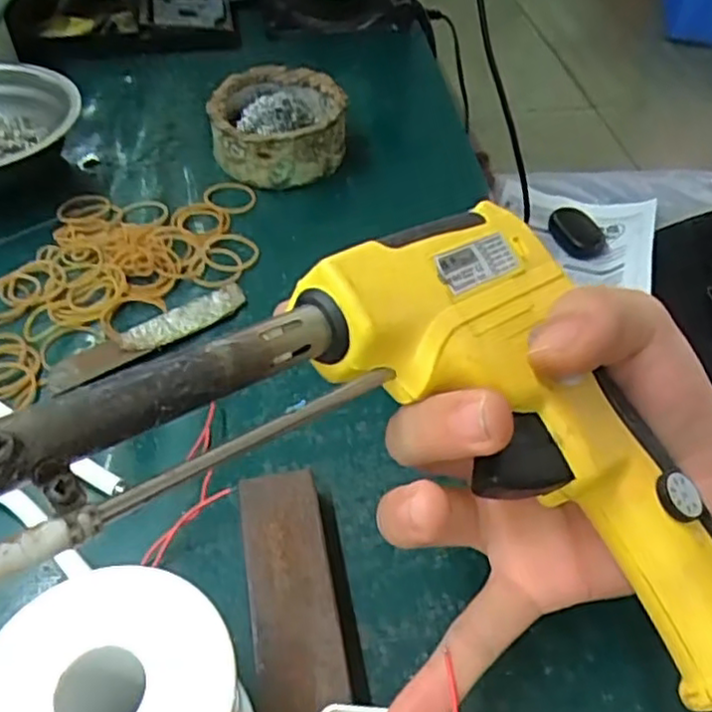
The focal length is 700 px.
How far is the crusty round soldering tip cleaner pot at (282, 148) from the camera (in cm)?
42.9
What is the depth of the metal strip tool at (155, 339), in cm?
34.0
